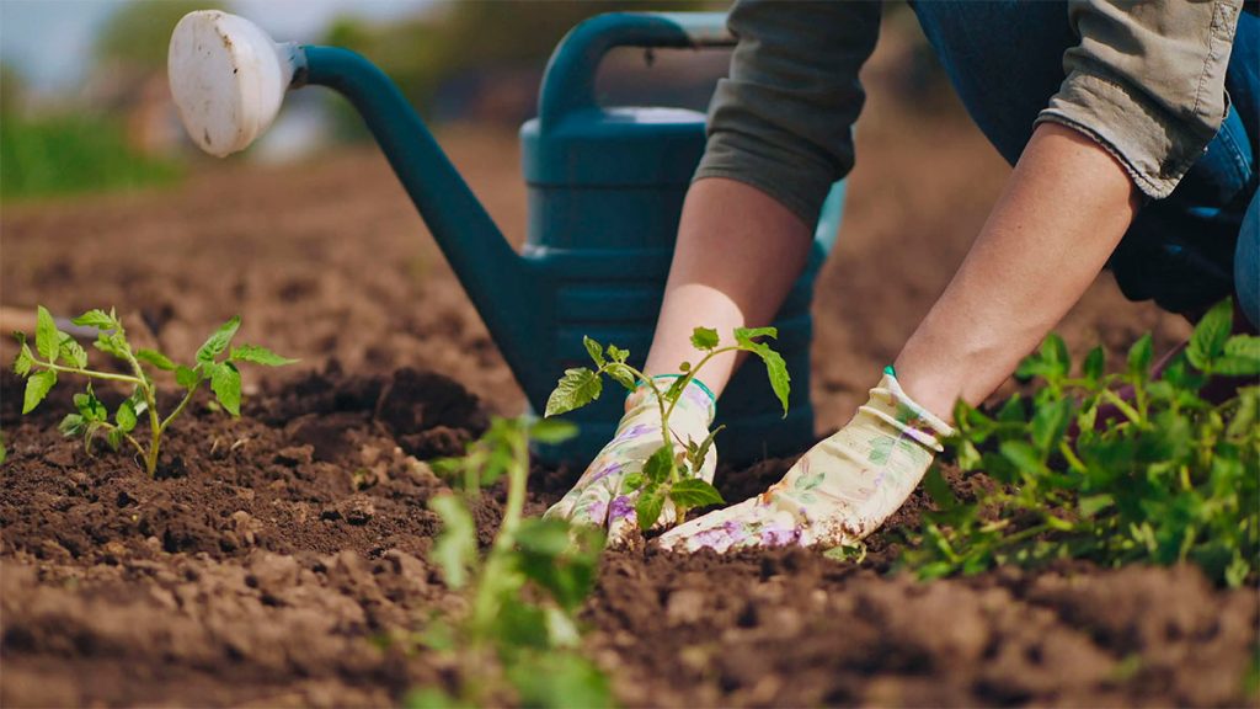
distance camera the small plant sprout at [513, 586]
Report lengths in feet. 3.7 ft
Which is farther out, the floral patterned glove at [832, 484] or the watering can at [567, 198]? the watering can
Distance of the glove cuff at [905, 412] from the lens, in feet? 4.5 ft
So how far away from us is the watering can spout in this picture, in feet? 5.4 ft
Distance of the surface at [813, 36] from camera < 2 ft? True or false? false
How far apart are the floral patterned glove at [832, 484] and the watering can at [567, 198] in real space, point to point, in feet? 1.4 ft
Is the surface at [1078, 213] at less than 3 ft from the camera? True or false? false
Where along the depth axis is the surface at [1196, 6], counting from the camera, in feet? 4.3 ft
